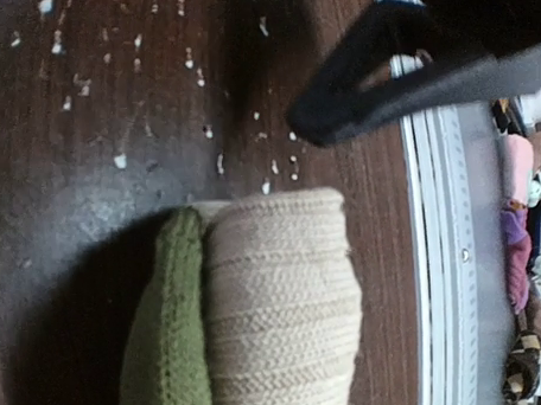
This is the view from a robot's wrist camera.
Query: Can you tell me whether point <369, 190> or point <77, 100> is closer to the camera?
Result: point <77, 100>
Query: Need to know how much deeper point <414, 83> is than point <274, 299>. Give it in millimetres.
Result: 28
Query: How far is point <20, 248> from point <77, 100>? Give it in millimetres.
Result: 34
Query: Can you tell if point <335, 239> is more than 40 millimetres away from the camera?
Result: yes
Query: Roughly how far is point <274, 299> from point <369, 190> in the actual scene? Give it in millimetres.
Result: 114
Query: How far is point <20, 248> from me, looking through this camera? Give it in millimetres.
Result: 65
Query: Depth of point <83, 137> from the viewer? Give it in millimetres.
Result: 78
